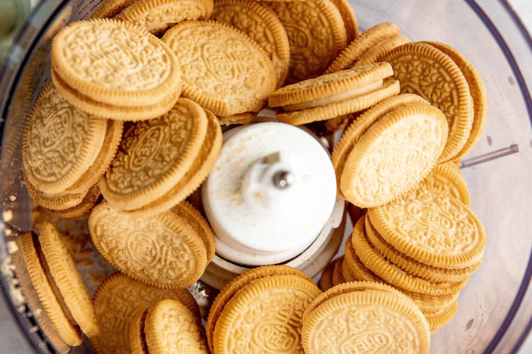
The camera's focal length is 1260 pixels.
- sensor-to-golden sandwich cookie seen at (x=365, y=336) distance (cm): 41.1
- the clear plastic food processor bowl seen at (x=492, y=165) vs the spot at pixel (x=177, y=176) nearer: spot at pixel (x=177, y=176)
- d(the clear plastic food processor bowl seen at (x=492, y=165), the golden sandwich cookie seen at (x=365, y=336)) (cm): 9.0
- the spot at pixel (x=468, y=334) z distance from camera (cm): 43.9
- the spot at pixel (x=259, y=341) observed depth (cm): 41.9
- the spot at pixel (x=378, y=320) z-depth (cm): 41.1
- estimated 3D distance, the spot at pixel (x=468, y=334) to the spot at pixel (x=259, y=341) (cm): 7.5
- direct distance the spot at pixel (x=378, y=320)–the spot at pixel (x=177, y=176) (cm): 8.4
